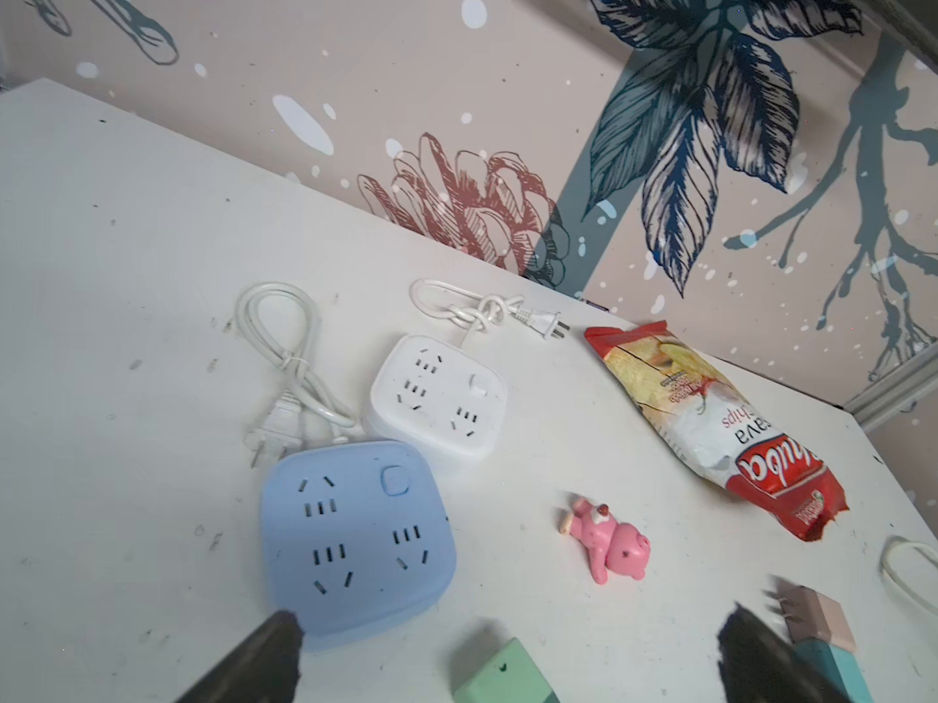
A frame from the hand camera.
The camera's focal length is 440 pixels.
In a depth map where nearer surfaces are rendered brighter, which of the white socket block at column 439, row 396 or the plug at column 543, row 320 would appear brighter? The white socket block
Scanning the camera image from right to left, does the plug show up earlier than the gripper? Yes
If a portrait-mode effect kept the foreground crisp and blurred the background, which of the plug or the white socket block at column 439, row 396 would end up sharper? The white socket block
